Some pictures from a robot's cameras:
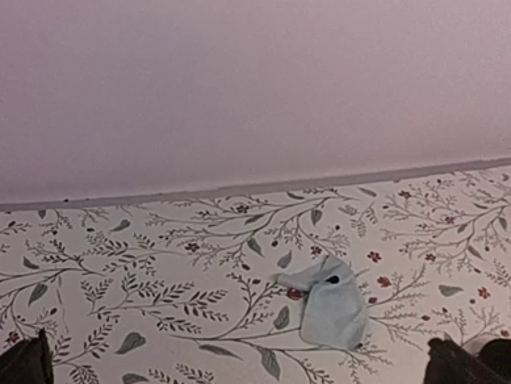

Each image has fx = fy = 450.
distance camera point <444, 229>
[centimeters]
56.5 cm
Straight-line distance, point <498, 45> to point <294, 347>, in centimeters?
54.2 cm
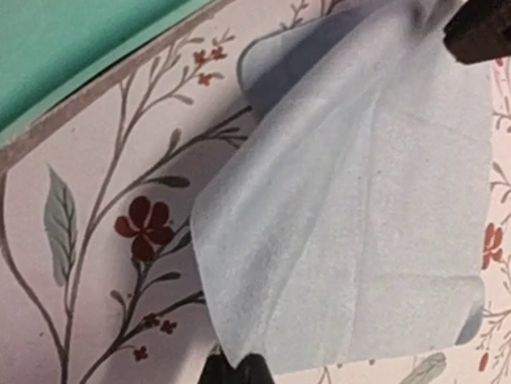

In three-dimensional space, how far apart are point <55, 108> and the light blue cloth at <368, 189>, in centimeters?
9.3 cm
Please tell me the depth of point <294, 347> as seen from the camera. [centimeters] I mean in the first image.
41.2 cm
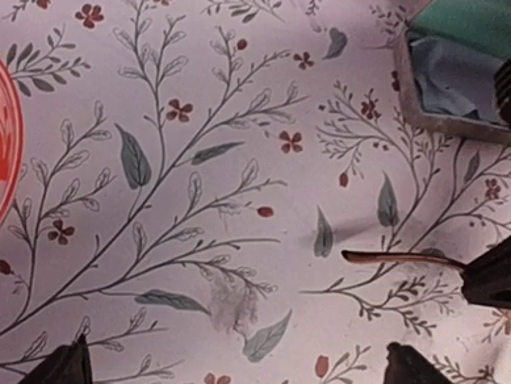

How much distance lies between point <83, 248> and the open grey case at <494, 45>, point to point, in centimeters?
28.5 cm
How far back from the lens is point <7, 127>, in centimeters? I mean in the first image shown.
48.4 cm
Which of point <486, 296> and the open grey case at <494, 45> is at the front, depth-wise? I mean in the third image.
point <486, 296>
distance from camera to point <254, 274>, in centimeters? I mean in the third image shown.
21.8 cm
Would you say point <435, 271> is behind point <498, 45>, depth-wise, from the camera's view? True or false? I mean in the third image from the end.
false
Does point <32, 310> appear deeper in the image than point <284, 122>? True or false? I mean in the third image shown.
false
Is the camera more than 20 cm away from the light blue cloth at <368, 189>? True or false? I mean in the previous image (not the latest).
false
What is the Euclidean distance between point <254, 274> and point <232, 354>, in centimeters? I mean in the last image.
4.1 cm
